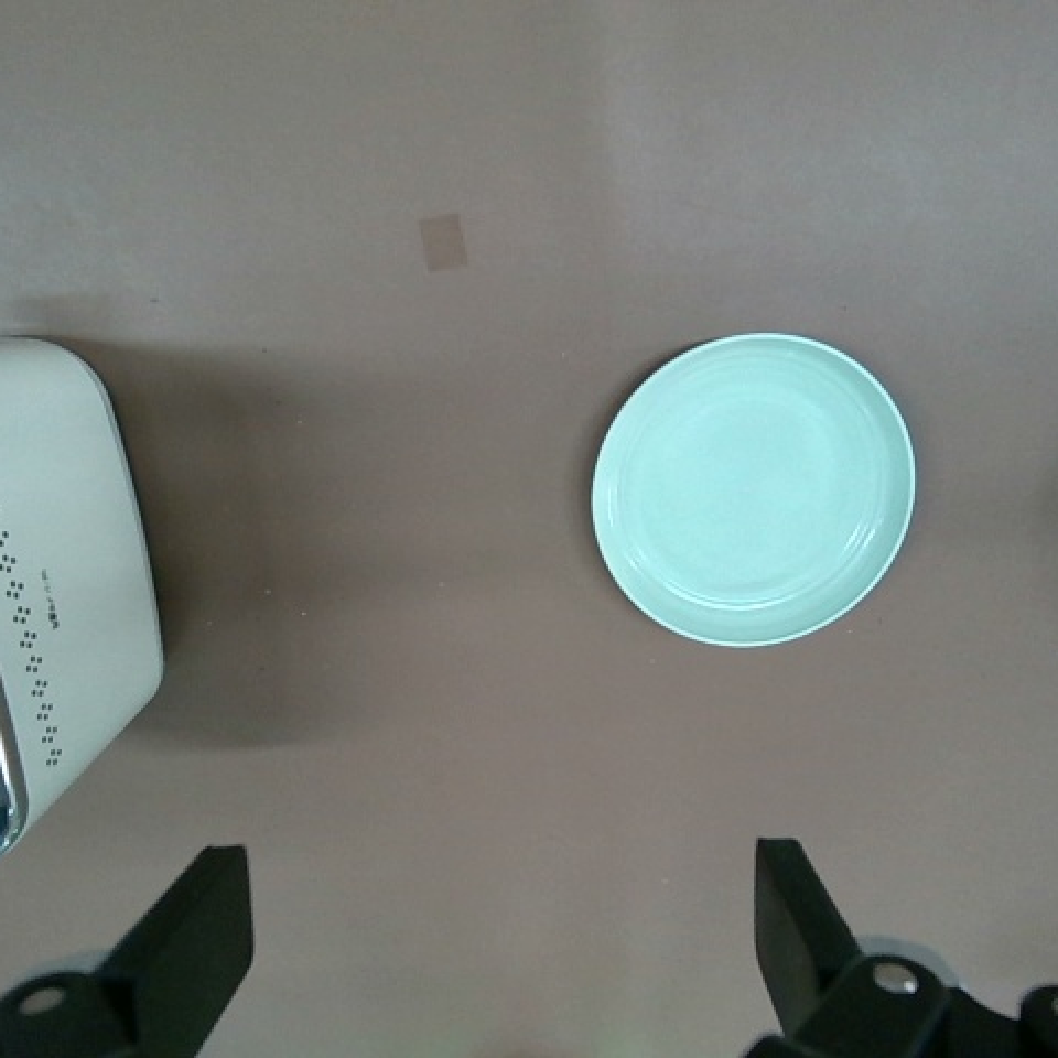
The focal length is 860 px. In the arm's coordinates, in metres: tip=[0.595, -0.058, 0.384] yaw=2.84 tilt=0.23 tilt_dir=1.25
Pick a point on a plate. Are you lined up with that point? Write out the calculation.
Plate: at (754, 472)
Spot straight below the gripper: (547, 442)
Error right in the picture ≈ 0.130 m
Error up in the picture ≈ -0.020 m
Picture right, in the arm's axes = (cos(yaw), sin(yaw)) = (cos(2.84), sin(2.84)) = (-0.955, 0.297)
Picture up, in the arm's axes = (-sin(yaw), cos(yaw)) = (-0.297, -0.955)
Move = error right × picture right + error up × picture up = 0.130 × (-0.955, 0.297) + (-0.020) × (-0.297, -0.955) = (-0.118, 0.058) m
Target = tip + move = (0.595, -0.058) + (-0.118, 0.058) = (0.477, 0.000) m
Distance to move = √((-0.118)² + 0.058²) = 0.131 m
Lined up (within 0.02 m)? 0.131 ≥ 0.02, so no
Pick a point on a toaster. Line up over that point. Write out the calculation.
Toaster: at (5, 616)
Spot straight below the gripper: (547, 442)
Error right in the picture ≈ -0.254 m
Error up in the picture ≈ -0.045 m
Picture right, in the arm's axes = (cos(yaw), sin(yaw)) = (cos(2.84), sin(2.84)) = (-0.955, 0.297)
Picture up, in the arm's axes = (-sin(yaw), cos(yaw)) = (-0.297, -0.955)
Move = error right × picture right + error up × picture up = -0.254 × (-0.955, 0.297) + (-0.045) × (-0.297, -0.955) = (0.256, -0.032) m
Target = tip + move = (0.595, -0.058) + (0.256, -0.032) = (0.851, -0.090) m
Distance to move = √(0.256² + (-0.032)²) = 0.258 m
Already lined up (within 0.02 m)? 0.258 ≥ 0.02, so no
